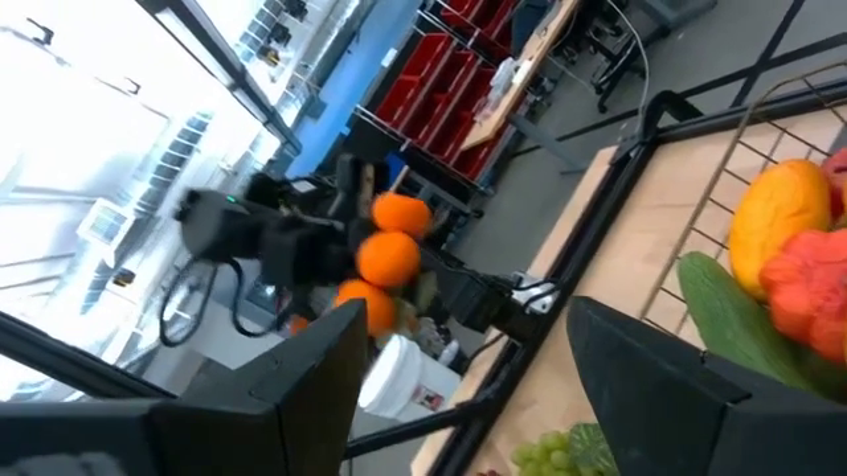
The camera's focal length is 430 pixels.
[request] Would a sideways shift to the camera's left take the gripper toward or away from the cucumber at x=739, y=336?
[reply] away from
[request] If the goal is to get the yellow fruit at x=784, y=209 farther from the photo's vertical midline, should I tap its left or right side?
[reply] left
